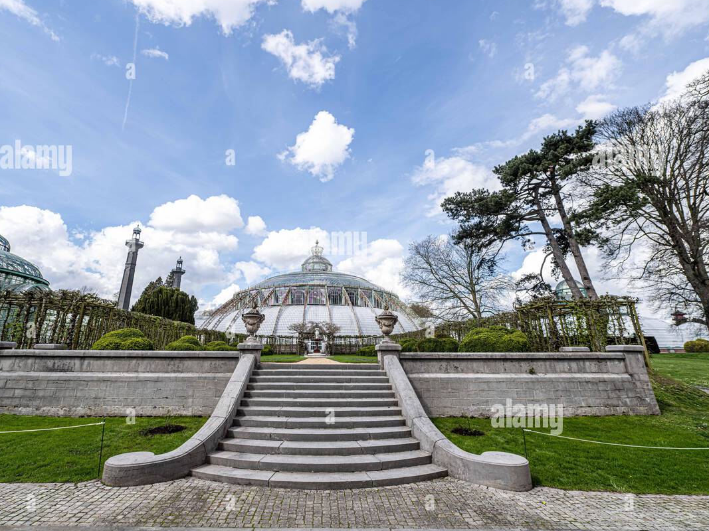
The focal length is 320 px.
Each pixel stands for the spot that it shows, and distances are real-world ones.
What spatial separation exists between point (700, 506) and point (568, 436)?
9.61 ft

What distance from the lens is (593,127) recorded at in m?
19.5

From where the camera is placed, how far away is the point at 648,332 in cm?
5375

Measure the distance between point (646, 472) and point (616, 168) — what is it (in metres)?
21.4

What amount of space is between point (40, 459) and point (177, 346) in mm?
5314

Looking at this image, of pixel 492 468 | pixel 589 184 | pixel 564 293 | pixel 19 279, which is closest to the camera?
pixel 492 468

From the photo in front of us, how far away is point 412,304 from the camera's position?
28.8 m

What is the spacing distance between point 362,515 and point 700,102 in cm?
2871

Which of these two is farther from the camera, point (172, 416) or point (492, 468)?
point (172, 416)

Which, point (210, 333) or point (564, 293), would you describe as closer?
point (210, 333)

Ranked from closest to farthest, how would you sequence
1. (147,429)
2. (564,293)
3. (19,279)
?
(147,429), (564,293), (19,279)

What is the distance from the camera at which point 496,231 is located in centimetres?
2116

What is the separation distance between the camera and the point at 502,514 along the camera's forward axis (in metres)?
4.58

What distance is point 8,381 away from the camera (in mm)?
8326

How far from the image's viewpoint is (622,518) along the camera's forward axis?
465cm

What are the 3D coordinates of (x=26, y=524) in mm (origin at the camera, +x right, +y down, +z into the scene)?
(-4170, 3302, 3597)

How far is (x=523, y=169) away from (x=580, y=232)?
4836mm

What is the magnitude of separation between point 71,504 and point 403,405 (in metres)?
6.52

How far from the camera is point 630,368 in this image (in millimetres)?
10260

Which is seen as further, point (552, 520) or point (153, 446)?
point (153, 446)

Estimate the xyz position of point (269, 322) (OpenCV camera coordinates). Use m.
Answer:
(-8.56, 5.70, 30.59)

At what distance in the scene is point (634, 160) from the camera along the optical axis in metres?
22.0

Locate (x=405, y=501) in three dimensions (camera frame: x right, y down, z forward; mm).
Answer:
(757, 3685, 4882)
